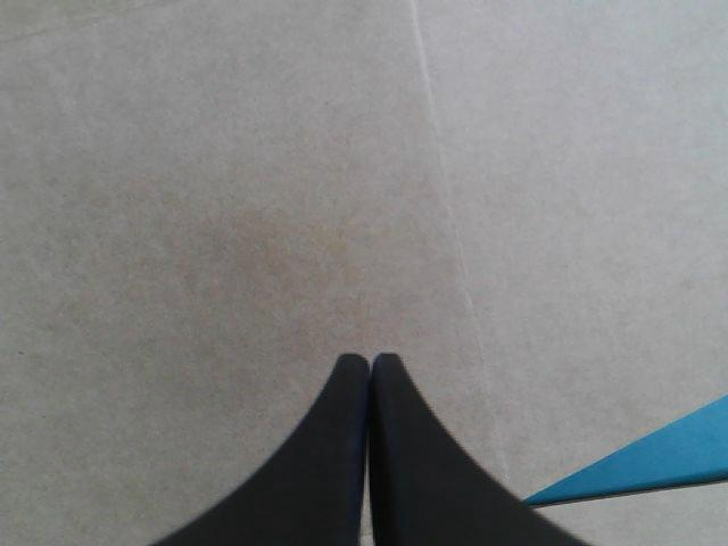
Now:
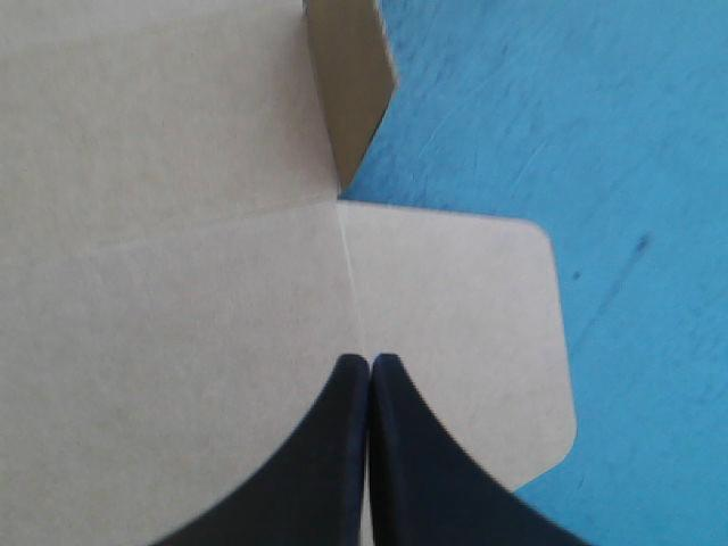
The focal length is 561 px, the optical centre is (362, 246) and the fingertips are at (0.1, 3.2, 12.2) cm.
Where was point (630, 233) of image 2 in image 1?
out of view
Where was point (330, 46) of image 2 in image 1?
out of view
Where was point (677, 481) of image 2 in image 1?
out of view
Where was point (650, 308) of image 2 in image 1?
out of view
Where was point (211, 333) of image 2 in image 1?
[198, 189]
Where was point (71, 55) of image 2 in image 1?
out of view
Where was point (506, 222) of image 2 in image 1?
out of view
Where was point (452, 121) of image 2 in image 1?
out of view
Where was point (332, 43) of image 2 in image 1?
out of view
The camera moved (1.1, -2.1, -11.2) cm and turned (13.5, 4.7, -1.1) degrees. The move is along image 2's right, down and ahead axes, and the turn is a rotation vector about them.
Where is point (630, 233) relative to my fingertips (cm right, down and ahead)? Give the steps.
Match in image 1: out of view, so can't triangulate
Depth by eye ≈ 28.8 cm
Right of the camera ≈ 13.6 cm
Down from the camera ≈ -0.7 cm
Offset = (right, down, depth) - fingertips = (13.6, -0.7, 28.8) - (0.1, 3.2, 12.2) = (13.5, -3.9, 16.6) cm
Would closing now pinch that exact spot? no
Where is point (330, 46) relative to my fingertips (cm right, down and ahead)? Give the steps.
Match in image 1: out of view, so can't triangulate
Depth by eye ≈ 24.0 cm
Right of the camera = (x - centre x) * depth / focal length = (330 - 362) * 24.0 / 561 = -1.4 cm
Down from the camera = (y - centre y) * depth / focal length = (46 - 246) * 24.0 / 561 = -8.6 cm
Offset = (right, down, depth) - fingertips = (-1.4, -8.6, 24.0) - (0.1, 3.2, 12.2) = (-1.5, -11.8, 11.8) cm
Would closing now pinch that exact spot? no
